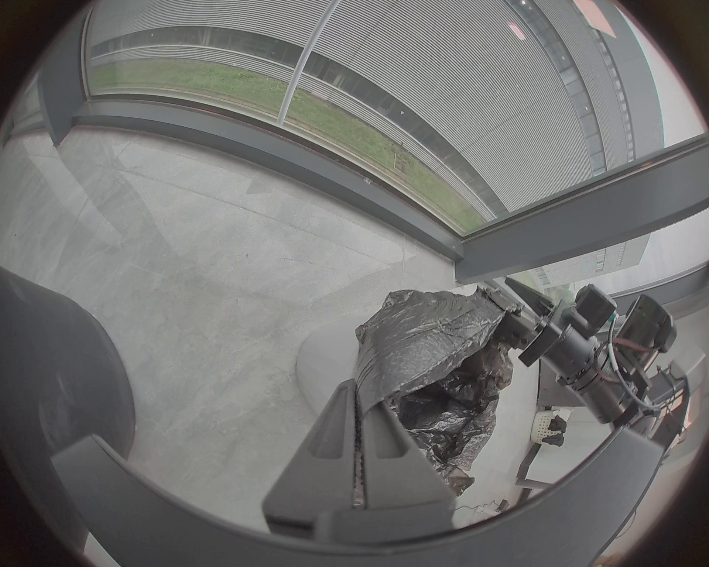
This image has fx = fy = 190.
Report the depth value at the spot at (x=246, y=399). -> approx. 26.9 cm
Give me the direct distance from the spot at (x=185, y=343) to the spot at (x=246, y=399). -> approx. 13.8 cm
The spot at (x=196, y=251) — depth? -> approx. 26.9 cm
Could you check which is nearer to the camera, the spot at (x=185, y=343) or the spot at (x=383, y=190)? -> the spot at (x=185, y=343)
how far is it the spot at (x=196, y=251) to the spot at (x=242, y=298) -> approx. 11.7 cm
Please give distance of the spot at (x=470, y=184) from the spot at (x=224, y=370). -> approx. 70.7 cm
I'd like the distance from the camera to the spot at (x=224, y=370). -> approx. 26.3 cm
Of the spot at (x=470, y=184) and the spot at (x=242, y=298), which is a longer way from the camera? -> the spot at (x=470, y=184)
